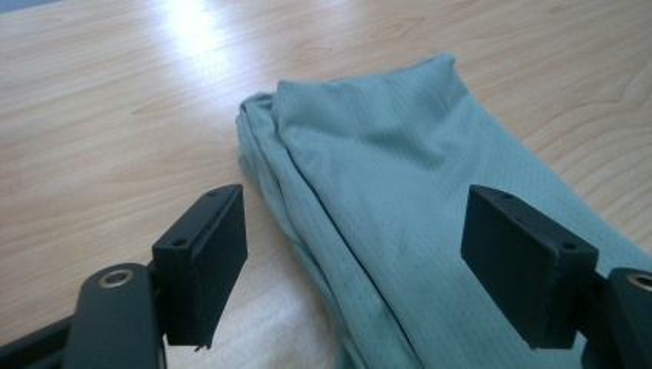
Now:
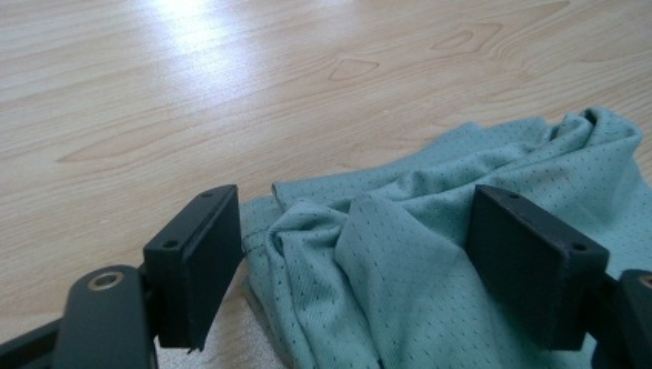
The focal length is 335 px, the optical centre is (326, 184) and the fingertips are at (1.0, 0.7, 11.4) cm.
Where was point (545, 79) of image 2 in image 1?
[448, 50]
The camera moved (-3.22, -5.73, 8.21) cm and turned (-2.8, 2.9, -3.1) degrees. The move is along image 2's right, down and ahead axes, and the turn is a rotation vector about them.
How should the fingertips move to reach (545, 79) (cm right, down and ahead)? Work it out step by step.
In image 1: (448, 50)
Lens distortion: small
Corrected for the turn = (448, 50) rotated by (2.8, -2.9, 3.1) degrees = (439, 40)
Shift in x = 439 - 545 = -106 px
Pixels from centre = 439 - 326 = 113 px
Depth = (focal length × move right - pixels from centre × move ahead) / shift = (335 × (-3.22) - 113 × 8.21) / (-106) = (-1078.7 - 927.73) / (-106) = -2006.43 / (-106) = 18.9 cm
Right of the camera ≈ 12.5 cm
Down from the camera ≈ -6.1 cm
From the fingertips = (right, down, depth) - fingertips = (12.5, -6.1, 18.9) - (1.0, 0.7, 11.4) = (11.5, -6.8, 7.5) cm
Between the fingers? no
